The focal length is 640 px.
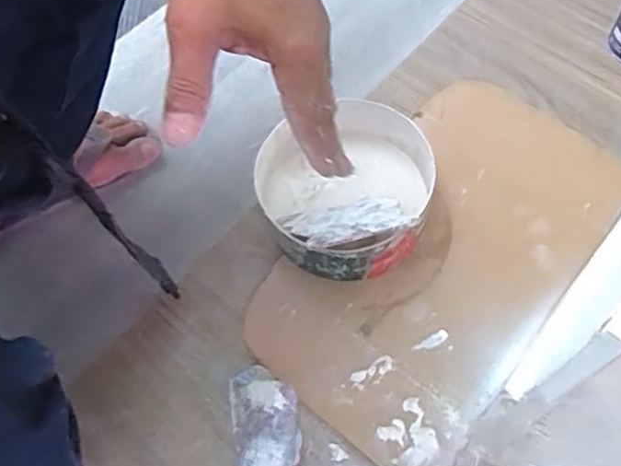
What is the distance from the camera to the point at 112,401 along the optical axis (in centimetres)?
62.0

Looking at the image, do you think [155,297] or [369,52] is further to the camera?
[369,52]

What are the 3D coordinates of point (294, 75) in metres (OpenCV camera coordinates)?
(-0.008, -0.087, 0.345)

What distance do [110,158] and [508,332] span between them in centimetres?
45.1

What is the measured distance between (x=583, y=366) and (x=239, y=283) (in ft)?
1.472

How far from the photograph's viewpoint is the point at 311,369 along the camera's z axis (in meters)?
0.617

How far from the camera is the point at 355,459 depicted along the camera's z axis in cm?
57.9

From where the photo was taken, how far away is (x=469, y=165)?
68.7 centimetres

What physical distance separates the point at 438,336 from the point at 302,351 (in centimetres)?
13.2

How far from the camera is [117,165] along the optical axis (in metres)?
0.700

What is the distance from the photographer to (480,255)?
0.646 m

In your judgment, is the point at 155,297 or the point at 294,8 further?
the point at 155,297

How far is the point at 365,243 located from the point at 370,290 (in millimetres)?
76

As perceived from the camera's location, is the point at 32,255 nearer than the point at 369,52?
Yes

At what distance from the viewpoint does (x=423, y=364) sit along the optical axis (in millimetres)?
606

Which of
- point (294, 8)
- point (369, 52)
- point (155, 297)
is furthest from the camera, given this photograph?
point (369, 52)

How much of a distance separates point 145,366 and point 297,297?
15.9cm

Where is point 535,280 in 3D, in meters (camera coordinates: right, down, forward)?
(0.223, 0.046, 0.623)

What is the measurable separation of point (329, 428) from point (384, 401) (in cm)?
5.5

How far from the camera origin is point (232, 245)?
2.228ft

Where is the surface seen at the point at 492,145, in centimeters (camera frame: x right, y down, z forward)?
(20.5, -9.8, 69.9)

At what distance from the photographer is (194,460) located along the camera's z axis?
1.940ft

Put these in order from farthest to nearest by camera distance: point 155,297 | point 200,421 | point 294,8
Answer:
point 155,297
point 200,421
point 294,8
